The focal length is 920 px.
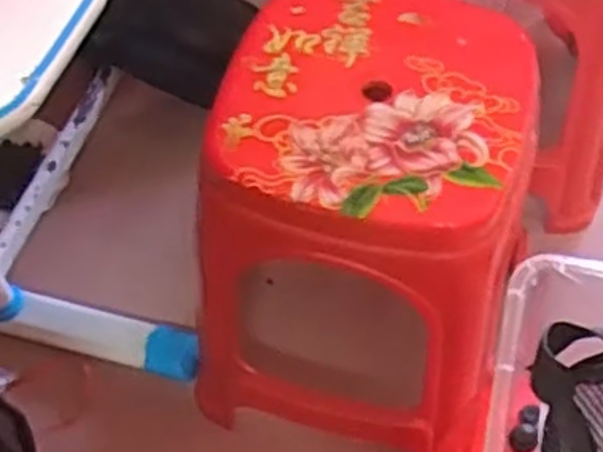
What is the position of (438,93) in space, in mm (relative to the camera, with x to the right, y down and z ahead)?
(117, -114, 782)

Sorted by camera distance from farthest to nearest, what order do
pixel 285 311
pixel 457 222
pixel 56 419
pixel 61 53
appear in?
pixel 285 311 > pixel 56 419 > pixel 457 222 > pixel 61 53

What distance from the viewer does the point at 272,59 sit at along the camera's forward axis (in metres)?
0.813

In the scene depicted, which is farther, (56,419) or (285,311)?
(285,311)

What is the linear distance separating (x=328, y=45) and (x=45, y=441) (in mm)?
548

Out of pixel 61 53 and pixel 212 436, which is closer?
pixel 61 53

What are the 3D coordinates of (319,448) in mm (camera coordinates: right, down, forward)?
(21, 258, 1077)

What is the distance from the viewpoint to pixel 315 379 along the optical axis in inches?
41.73

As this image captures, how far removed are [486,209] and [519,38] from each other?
0.185 m

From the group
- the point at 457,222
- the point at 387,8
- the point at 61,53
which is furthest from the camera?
the point at 387,8

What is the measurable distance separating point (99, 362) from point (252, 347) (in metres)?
0.184

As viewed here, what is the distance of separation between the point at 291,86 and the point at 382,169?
0.389 feet

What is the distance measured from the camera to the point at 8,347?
1.130m

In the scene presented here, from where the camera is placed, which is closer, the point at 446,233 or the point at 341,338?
the point at 446,233

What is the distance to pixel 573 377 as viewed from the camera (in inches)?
17.46

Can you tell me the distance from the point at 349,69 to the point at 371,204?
0.488 ft

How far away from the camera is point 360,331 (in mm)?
1192

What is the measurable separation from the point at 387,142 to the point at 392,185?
0.045m

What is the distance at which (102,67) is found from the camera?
1.226m

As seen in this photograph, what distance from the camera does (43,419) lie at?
3.460 feet

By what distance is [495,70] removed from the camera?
0.799 meters

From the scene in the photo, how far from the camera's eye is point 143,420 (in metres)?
1.069

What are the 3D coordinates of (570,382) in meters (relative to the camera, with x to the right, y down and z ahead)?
(0.131, 0.077, 0.444)
